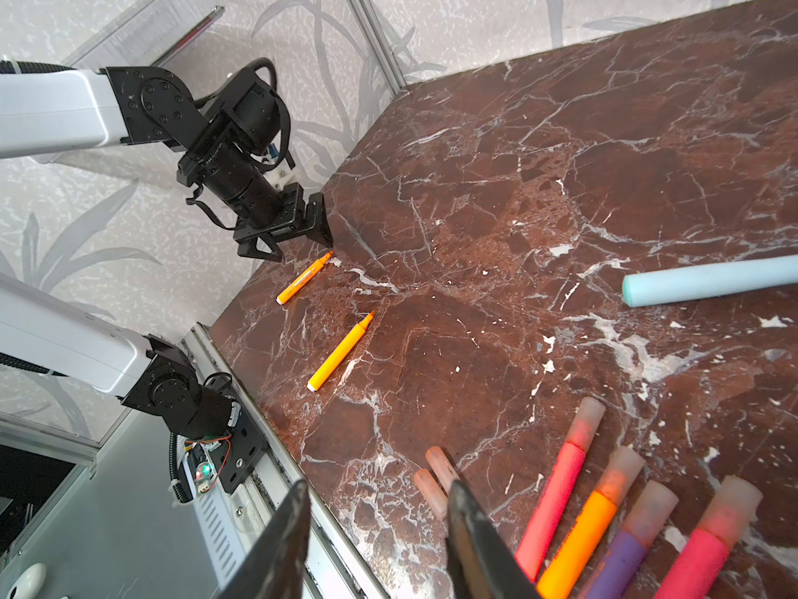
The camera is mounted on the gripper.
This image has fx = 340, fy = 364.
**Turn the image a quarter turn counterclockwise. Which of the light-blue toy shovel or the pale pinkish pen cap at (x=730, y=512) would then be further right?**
The pale pinkish pen cap

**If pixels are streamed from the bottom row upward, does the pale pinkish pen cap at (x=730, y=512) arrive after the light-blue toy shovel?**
No

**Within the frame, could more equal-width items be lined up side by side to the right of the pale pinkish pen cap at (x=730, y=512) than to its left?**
No

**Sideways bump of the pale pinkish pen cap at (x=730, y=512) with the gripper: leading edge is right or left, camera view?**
Right

